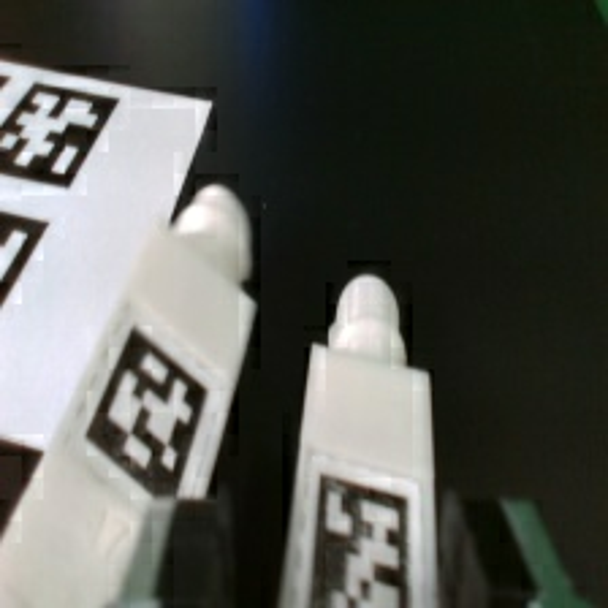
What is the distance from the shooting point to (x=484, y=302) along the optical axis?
17.0 centimetres

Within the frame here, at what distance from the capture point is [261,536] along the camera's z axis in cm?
12.1

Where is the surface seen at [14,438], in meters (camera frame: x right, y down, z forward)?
(-0.089, 0.024, 0.130)

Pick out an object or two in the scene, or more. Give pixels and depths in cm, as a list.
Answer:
- marker board (55, 191): 18.6 cm

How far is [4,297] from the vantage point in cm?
15.6

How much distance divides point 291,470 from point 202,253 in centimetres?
4.6

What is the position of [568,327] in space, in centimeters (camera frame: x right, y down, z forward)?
(10.0, 0.6, 16.6)

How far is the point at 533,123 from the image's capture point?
0.24 m

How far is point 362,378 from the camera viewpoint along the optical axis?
0.351ft

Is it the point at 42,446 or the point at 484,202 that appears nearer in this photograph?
the point at 42,446

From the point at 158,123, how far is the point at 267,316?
0.320 feet

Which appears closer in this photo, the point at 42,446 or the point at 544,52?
the point at 42,446

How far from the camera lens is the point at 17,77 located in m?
0.23

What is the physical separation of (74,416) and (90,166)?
0.366ft

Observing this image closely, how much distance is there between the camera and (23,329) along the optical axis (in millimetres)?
150

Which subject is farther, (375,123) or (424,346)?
(375,123)

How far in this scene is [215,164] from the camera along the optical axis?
202 millimetres

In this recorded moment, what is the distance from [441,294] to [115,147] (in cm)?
15.3
